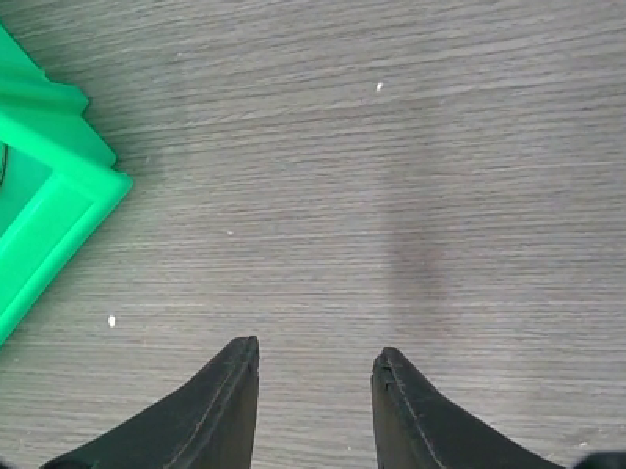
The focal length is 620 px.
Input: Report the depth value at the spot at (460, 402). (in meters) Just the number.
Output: 0.252
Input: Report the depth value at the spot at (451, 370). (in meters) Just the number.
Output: 0.252
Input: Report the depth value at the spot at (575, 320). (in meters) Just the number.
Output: 0.234
